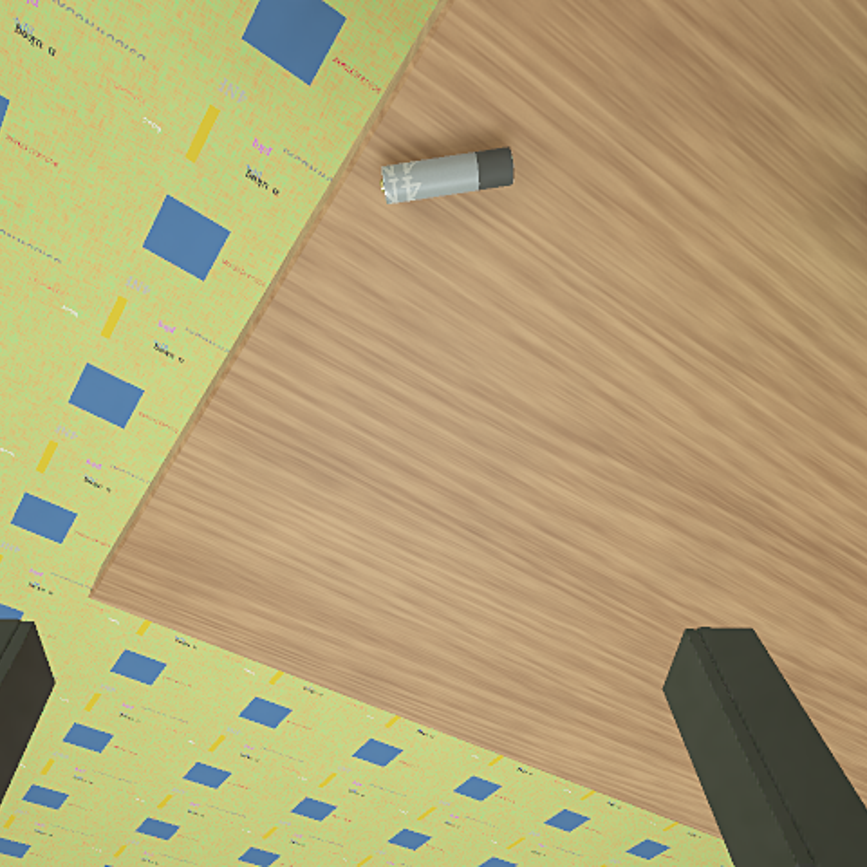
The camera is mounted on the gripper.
1. Is the battery at pixel x=448, y=176 left or right of the gripper, and by how much? Give it in cm.
3.1 right
2. Say whether point x=109, y=575 is less than 20 cm from the pincer tips.
No.
3. How far should the hand move laterally to line up with point x=163, y=481? Give it in cm.
10.9 left
4. Looking down the gripper's axis, how far ahead of the tips is the battery at pixel x=448, y=176? Give it in cm. Digits only.
20.3
5. How far is point x=605, y=74 from the end effector fingertips? Give it in cm. Digits only.
24.3
